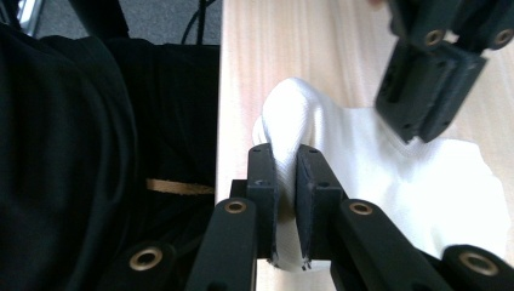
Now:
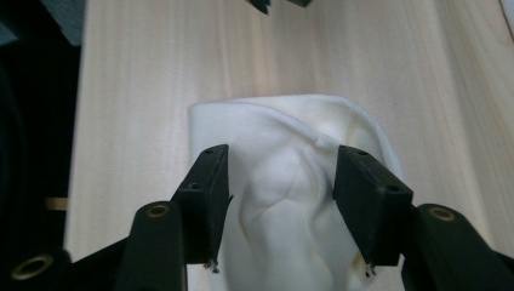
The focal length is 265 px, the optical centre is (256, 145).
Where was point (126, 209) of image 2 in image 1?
hidden
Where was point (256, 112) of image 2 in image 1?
hidden
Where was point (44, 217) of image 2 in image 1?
[146, 195]
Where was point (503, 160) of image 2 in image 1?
out of view
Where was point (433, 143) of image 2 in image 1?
out of view
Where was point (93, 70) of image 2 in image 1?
[232, 68]
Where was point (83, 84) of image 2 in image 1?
[224, 79]
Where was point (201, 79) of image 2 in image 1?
[325, 82]
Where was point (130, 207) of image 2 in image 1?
hidden
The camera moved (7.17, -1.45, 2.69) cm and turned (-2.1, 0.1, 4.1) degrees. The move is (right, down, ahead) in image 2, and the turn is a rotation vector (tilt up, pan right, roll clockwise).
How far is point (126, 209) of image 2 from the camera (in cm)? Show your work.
In image 1: hidden, so can't triangulate
Depth ≈ 12.8 cm
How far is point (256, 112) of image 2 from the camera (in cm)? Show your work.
In image 1: hidden, so can't triangulate
Depth ≈ 11.4 cm
